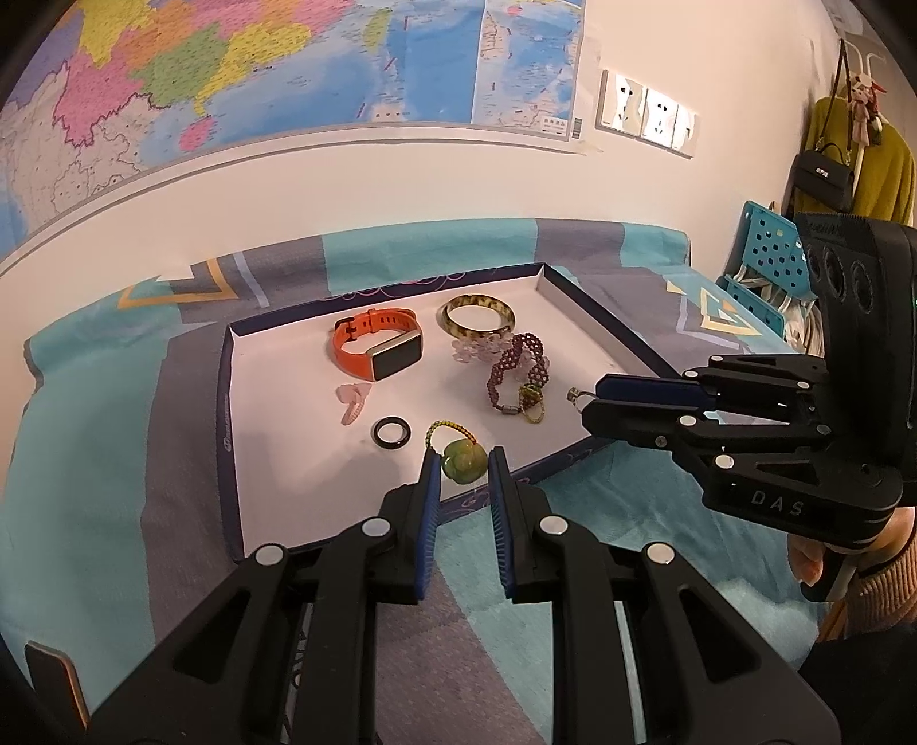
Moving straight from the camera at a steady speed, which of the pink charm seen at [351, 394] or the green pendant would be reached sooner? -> the green pendant
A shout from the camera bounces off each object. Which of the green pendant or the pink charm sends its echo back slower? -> the pink charm
